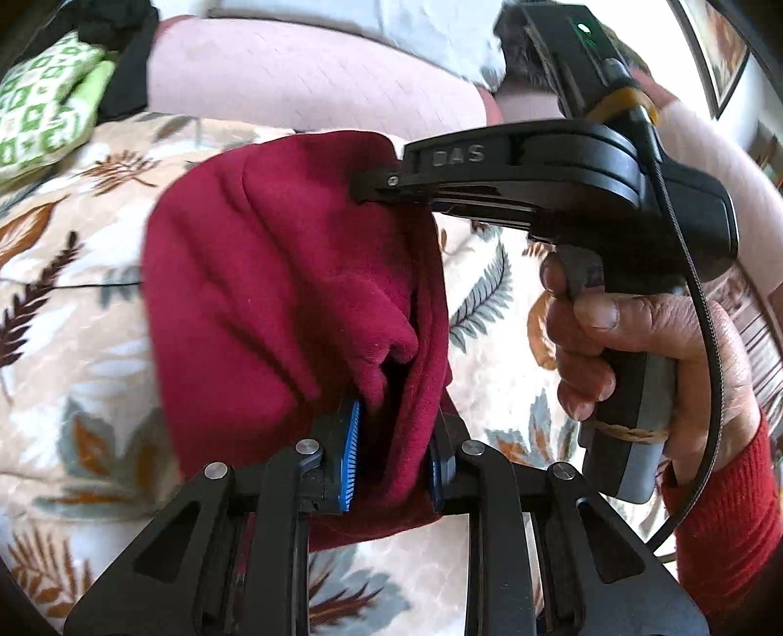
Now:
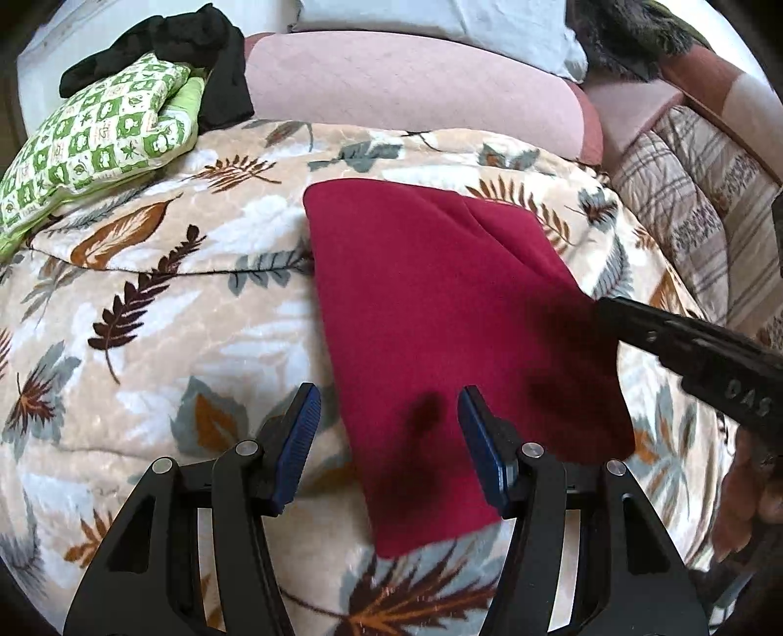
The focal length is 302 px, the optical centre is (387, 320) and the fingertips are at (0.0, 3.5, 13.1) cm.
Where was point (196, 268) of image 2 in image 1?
[72, 281]
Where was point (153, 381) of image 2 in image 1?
[38, 402]
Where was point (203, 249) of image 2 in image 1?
[80, 259]
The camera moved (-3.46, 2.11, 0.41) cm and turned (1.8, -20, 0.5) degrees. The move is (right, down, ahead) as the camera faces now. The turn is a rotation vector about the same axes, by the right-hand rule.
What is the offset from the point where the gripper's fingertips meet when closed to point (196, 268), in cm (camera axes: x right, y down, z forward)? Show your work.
In image 1: (72, 281)
Lens distortion: too large to triangulate
Estimated depth: about 22.8 cm
Right of the camera: about -17.0 cm
Down from the camera: about -4.6 cm
Offset = (right, down, depth) - fingertips = (-17.0, -4.6, 22.8) - (0.0, 3.5, 13.1) = (-17.0, -8.1, 9.7) cm
Between the fingers? no
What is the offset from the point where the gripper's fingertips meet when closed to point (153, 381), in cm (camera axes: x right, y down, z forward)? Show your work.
In image 1: (38, 402)
Lens distortion: too large to triangulate
Estimated depth: about 17.5 cm
Right of the camera: about -17.7 cm
Down from the camera: about 4.6 cm
Offset = (right, down, depth) - fingertips = (-17.7, 4.6, 17.5) - (0.0, 3.5, 13.1) = (-17.7, 1.1, 4.4) cm
Between the fingers? no
